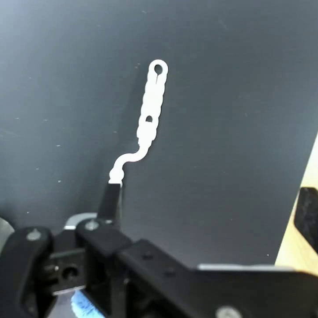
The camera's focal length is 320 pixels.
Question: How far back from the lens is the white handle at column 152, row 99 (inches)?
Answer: Estimated at 16.1 inches.

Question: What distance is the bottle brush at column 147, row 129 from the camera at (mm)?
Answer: It's about 413 millimetres away.

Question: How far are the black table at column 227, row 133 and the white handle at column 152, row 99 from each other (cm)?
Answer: It comes to 11.5 centimetres.

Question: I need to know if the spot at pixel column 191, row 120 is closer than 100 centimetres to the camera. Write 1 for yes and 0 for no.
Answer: 1

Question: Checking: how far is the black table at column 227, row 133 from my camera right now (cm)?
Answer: 44.6 centimetres from the camera.

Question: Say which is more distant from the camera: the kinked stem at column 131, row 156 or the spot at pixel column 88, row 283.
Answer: The kinked stem at column 131, row 156 is further away.

